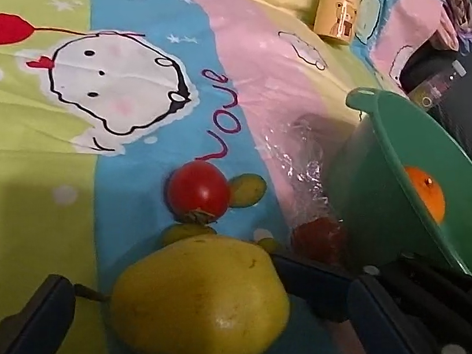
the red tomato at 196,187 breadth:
0.031 meters.
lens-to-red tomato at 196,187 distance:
0.168 meters.
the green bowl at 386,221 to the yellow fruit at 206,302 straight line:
0.121 meters.
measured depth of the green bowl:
0.178 meters.
